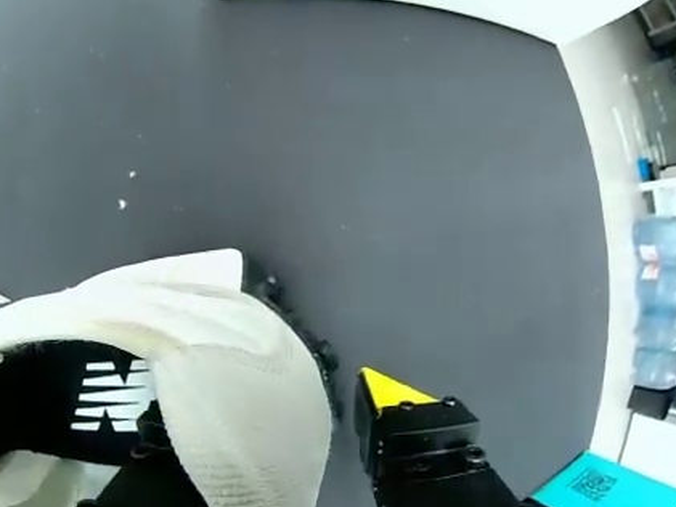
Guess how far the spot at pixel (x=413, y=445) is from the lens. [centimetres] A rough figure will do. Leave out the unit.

8

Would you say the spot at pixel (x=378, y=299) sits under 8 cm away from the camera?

nope

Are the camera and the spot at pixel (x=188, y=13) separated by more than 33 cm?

nope

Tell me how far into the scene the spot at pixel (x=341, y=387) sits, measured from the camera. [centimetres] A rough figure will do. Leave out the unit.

16

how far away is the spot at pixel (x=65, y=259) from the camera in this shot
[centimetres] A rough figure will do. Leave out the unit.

12

